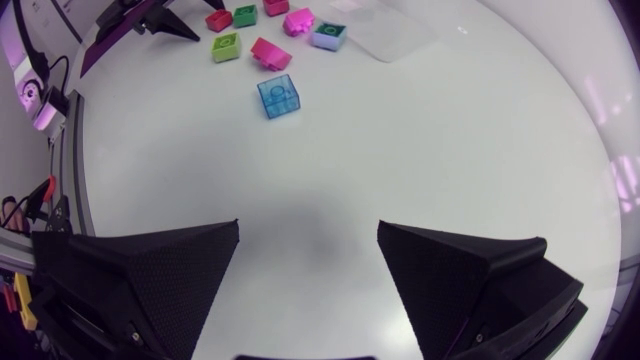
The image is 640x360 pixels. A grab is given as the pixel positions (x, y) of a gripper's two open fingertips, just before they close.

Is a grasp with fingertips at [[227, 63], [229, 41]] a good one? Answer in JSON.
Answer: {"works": true}

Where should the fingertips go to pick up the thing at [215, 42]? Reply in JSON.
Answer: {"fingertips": [[209, 56], [249, 47]]}

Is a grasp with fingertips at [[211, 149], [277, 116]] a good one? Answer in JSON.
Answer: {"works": false, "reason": "finger_hits_object"}

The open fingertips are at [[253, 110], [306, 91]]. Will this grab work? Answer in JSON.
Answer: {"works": true}

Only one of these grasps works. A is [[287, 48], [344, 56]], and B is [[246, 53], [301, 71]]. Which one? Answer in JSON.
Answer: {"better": "B", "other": "misses"}

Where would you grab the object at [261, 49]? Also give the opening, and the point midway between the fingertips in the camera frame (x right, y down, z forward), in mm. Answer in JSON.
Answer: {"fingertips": [[245, 68], [300, 54]], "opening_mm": 63, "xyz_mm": [-42, -119, 229]}

